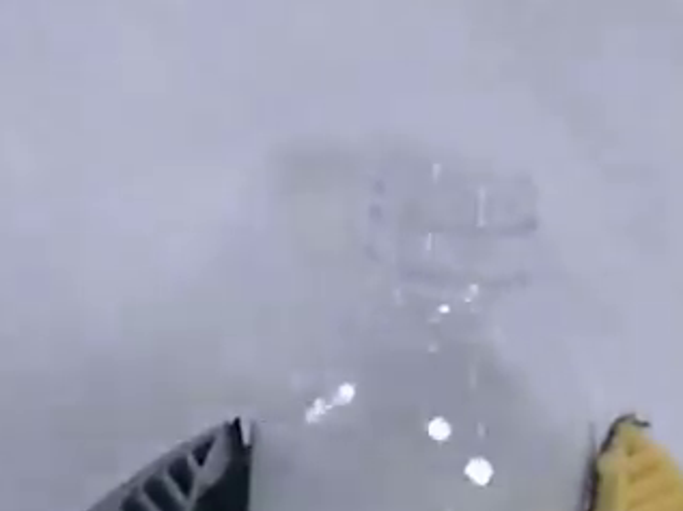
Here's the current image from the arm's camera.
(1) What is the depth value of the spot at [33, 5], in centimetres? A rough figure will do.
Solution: 14 cm
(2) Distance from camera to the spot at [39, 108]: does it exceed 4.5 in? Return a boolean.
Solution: true
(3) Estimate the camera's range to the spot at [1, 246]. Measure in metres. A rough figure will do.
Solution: 0.15 m
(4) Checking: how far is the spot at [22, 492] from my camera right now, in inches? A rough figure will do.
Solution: 6 in
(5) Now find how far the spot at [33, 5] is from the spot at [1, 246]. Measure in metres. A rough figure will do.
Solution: 0.04 m
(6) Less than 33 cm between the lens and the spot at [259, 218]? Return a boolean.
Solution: true
